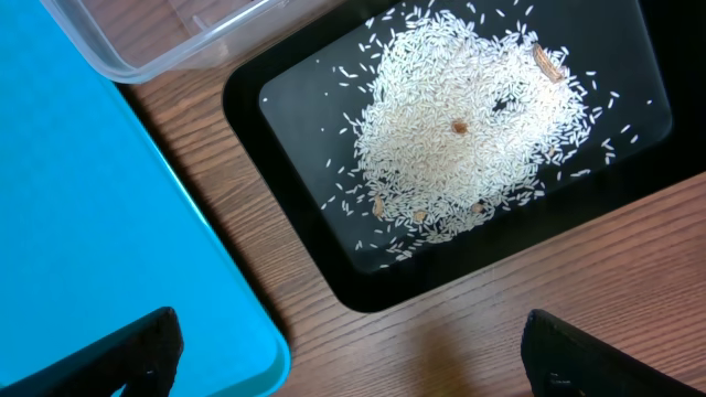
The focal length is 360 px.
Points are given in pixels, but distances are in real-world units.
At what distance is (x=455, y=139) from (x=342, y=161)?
0.08 metres

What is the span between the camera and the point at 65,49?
0.25 metres

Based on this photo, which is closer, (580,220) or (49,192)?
(580,220)

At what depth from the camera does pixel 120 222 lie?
28.9 cm

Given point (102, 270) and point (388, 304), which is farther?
point (102, 270)

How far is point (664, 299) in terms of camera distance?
0.951 feet

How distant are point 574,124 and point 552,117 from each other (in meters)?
0.02

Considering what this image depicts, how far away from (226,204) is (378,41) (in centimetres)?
16.7

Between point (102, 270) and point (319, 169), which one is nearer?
point (319, 169)

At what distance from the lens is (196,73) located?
25.5 cm

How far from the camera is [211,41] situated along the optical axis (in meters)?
0.16

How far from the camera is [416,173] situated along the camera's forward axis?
0.27m

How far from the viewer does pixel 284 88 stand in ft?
0.83

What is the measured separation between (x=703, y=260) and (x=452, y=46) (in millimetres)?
260

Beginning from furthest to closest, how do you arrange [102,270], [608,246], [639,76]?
[102,270], [608,246], [639,76]

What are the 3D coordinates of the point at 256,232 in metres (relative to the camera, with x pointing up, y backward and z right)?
(-0.028, -0.289, -0.075)

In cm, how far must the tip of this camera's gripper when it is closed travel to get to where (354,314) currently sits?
22.4

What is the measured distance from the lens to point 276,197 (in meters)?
0.26

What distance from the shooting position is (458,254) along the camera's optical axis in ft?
0.91

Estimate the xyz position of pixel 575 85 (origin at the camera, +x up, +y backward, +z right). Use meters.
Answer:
(0.077, -0.244, 0.155)

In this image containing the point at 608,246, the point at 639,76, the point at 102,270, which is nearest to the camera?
the point at 639,76

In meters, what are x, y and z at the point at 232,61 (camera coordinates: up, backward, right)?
(0.096, -0.252, -0.083)

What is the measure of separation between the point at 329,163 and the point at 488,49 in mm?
135

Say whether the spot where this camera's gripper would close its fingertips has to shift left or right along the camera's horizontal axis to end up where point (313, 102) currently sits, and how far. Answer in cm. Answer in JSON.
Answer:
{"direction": "left", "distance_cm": 2.5}

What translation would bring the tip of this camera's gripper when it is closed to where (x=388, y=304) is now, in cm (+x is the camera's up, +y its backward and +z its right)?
(-4.4, -16.7, 2.9)

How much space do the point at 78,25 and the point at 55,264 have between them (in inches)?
9.28

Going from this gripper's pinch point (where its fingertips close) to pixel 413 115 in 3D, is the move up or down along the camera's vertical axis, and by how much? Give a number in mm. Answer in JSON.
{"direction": "up", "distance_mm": 93}
